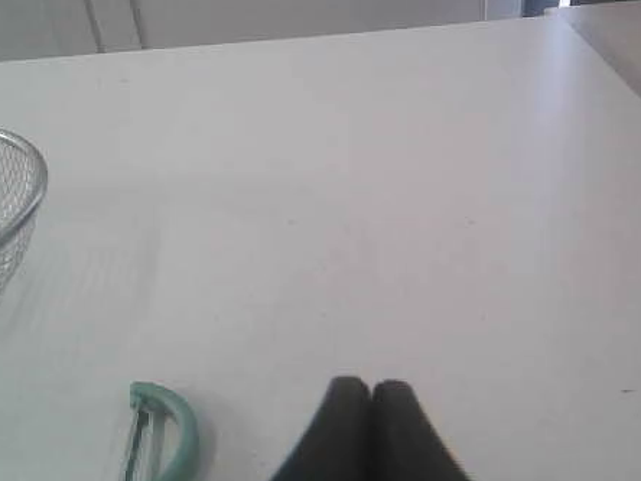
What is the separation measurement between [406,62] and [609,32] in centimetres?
20.0

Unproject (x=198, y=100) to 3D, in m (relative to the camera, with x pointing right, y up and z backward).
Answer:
(-0.098, 0.113, -0.583)

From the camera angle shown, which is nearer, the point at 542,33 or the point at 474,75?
the point at 474,75

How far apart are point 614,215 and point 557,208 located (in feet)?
0.104

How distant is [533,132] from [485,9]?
24.66 inches

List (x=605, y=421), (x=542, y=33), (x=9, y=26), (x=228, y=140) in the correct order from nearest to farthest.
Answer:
(x=605, y=421) → (x=228, y=140) → (x=542, y=33) → (x=9, y=26)

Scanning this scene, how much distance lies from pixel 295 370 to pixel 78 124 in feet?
1.070

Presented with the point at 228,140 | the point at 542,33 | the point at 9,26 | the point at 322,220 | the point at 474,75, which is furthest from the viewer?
the point at 9,26

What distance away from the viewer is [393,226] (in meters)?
0.419

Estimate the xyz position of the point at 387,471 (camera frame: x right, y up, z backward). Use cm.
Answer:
(0.8, -2.8, -8.6)

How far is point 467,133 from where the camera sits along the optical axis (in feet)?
1.641

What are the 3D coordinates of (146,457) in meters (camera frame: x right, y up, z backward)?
(-0.072, -0.090, -0.304)

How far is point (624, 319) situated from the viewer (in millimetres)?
337

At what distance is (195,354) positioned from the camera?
13.73 inches

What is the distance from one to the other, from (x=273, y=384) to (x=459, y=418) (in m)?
0.086

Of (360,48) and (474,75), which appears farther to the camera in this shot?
(360,48)

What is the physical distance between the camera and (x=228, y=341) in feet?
1.161

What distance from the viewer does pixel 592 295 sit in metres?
0.353

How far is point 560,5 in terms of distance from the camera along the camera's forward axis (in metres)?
1.009

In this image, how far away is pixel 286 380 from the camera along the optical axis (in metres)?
0.328

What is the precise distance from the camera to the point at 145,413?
1.061 ft

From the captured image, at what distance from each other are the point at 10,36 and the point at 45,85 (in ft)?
1.571
